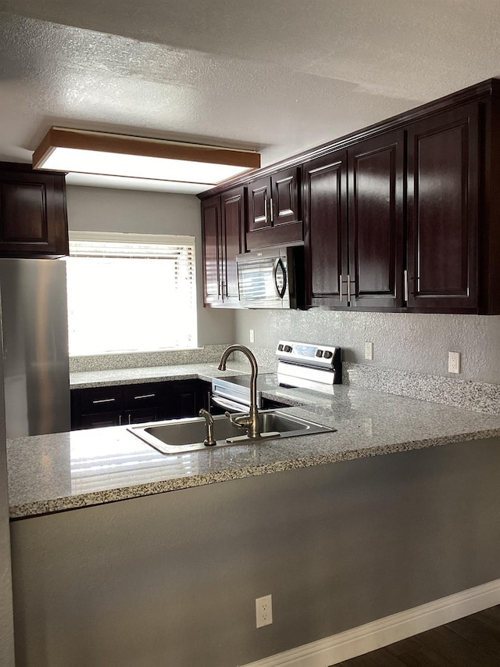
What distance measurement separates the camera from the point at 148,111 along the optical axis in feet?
8.41

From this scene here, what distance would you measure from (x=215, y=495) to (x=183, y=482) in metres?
0.24

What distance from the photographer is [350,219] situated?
3.08 m

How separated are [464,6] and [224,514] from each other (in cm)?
178

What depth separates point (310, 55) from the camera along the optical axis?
1967 millimetres

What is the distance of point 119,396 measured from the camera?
4051 millimetres

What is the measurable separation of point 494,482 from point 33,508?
2013 mm

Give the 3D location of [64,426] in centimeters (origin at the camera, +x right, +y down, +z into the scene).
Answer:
(-117, 59, 371)

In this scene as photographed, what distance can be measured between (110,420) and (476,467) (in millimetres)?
2419

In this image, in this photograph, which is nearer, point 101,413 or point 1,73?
point 1,73

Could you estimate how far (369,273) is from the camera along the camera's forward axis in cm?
296

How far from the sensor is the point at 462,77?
7.37 feet

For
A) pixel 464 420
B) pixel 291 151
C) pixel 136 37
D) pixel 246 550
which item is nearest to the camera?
pixel 136 37

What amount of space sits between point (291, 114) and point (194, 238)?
2.28m

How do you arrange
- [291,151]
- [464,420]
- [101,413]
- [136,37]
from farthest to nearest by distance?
[101,413], [291,151], [464,420], [136,37]

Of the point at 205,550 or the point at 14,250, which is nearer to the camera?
the point at 205,550

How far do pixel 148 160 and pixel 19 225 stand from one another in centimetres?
118

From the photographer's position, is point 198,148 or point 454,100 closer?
point 454,100

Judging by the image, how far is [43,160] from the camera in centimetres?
301

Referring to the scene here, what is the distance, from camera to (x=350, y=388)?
357 centimetres

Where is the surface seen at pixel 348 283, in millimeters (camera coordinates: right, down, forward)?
(521, -265, 3123)

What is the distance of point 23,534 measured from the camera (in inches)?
71.6

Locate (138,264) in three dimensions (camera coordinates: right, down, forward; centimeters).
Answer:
(-88, -54, 464)
